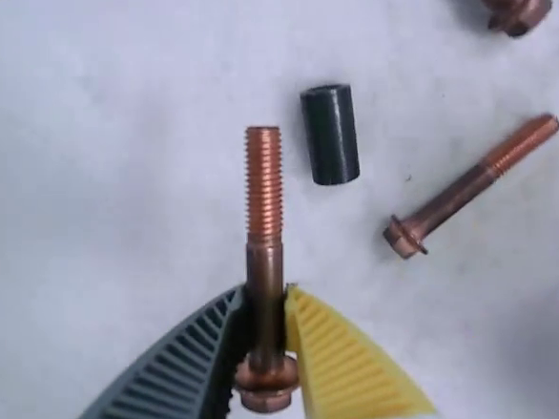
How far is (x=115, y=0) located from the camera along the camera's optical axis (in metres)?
0.165

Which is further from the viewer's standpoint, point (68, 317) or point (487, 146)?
point (68, 317)

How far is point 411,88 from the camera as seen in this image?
171mm

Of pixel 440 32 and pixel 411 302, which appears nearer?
pixel 440 32

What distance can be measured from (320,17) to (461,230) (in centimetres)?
10.8

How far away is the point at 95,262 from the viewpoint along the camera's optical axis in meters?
0.202

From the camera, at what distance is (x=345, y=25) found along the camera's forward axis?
16.4 cm

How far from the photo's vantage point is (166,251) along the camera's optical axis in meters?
0.199

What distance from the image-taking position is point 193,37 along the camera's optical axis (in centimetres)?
16.9

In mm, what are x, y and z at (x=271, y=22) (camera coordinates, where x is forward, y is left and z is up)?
(165, 3, 71)

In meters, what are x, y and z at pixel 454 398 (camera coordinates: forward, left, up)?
(0.224, -0.092, -0.099)

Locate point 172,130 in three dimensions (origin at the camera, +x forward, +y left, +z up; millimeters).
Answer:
(182, 45, 33)

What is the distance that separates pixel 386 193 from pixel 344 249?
3.2 centimetres

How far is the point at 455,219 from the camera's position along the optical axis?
0.189 meters

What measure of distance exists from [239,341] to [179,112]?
10.6 cm

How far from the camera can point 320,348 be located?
98mm

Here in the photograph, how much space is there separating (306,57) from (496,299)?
0.462 ft

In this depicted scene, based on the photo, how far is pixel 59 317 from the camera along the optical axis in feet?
0.699

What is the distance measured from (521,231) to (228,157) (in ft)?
0.436

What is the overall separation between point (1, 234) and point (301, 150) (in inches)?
5.74

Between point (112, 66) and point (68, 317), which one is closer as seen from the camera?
point (112, 66)
